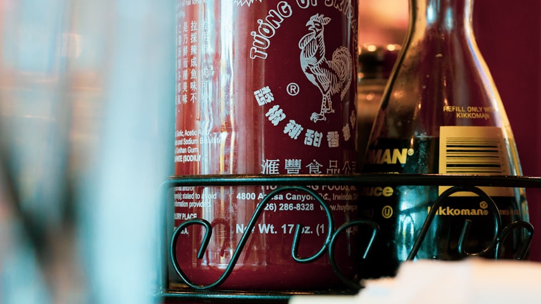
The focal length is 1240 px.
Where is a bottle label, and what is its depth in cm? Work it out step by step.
Position in the image: (420, 200)
Endpoints: (366, 264), (503, 160)
Size in the image = √((503 − 366)² + (264 − 160)²) = 172 px
Physical size ≈ 6.6 cm
Depth = focal length × physical size ÷ size in the image = 1240 × 6.6 ÷ 172 = 47.6 cm
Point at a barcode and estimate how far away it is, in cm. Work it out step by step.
Position in the image: (474, 156)
Endpoints: (445, 154), (503, 158)
Size in the image = √((503 − 445)² + (158 − 154)²) = 58 px
Physical size ≈ 2.2 cm
Depth = focal length × physical size ÷ size in the image = 1240 × 2.2 ÷ 58 = 47.0 cm
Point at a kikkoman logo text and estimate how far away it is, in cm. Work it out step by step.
Position in the image: (460, 211)
Endpoints: (428, 210), (488, 212)
Size in the image = √((488 − 428)² + (212 − 210)²) = 60 px
Physical size ≈ 2.3 cm
Depth = focal length × physical size ÷ size in the image = 1240 × 2.3 ÷ 60 = 47.5 cm
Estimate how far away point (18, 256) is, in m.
0.325
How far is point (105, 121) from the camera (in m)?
0.322
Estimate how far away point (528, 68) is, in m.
0.558
